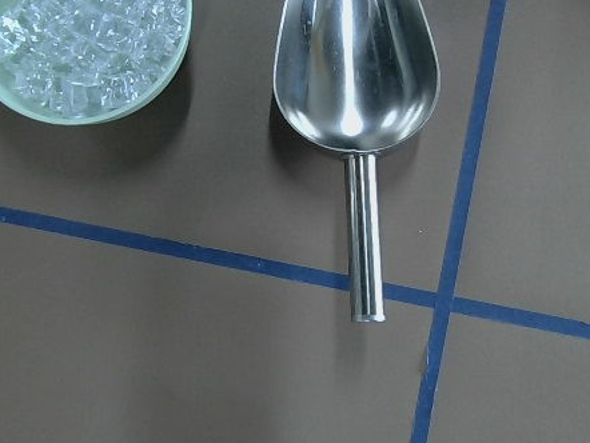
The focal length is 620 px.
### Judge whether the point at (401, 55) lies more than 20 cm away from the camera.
Yes.

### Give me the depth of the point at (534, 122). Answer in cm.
39.5 cm.

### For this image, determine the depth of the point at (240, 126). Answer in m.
0.400 m.

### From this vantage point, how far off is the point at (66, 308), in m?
0.396 m.

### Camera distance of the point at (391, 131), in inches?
14.3 in.

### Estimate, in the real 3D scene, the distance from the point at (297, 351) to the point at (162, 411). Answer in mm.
93 mm.

